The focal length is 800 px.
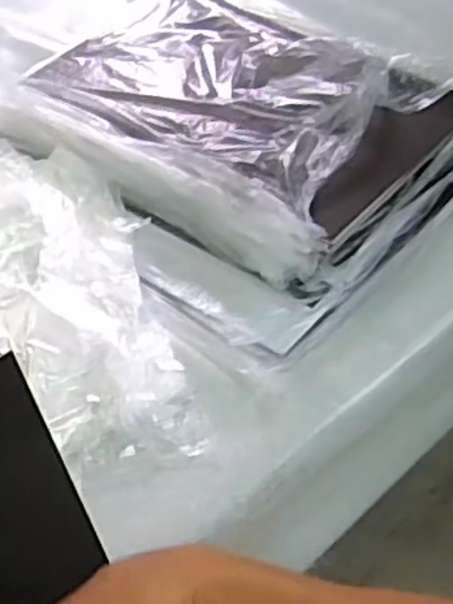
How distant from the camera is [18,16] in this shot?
0.969m

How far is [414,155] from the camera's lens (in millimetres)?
745

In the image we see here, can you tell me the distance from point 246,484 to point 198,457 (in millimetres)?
37

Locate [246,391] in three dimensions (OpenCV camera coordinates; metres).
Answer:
(0.013, 0.064, 0.593)

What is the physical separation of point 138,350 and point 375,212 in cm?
24.3

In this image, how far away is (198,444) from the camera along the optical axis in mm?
565

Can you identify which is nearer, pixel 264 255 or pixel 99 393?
pixel 99 393

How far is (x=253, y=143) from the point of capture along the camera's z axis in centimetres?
71.1

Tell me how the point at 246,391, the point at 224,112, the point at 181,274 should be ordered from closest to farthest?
1. the point at 246,391
2. the point at 181,274
3. the point at 224,112

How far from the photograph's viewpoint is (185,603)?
32.6 cm

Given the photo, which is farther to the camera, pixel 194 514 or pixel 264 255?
pixel 264 255

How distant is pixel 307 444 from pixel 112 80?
16.70 inches

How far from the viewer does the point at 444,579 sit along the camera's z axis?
151.5 centimetres

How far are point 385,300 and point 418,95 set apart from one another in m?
0.215

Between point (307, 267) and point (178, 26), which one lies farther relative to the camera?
point (178, 26)

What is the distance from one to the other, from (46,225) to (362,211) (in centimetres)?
26.6

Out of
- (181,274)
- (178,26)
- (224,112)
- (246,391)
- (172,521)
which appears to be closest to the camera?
(172,521)

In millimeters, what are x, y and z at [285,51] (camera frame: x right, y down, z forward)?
(57, -247, 788)

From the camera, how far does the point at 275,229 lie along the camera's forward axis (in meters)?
0.637

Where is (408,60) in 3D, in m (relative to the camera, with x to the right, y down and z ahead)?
(0.170, -0.229, 0.775)

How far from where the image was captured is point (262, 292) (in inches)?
26.11

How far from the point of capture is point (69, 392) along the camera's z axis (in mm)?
568
